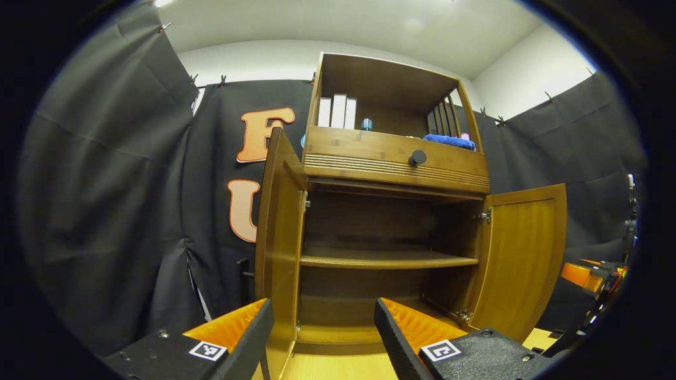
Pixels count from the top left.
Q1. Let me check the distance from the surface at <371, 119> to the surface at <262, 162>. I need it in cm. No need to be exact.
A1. 57 centimeters.

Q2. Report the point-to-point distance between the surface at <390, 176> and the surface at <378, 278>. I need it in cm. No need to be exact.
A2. 56 centimeters.

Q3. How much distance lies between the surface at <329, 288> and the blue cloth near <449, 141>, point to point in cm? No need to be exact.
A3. 78 centimeters.

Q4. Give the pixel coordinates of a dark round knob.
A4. <417, 157>

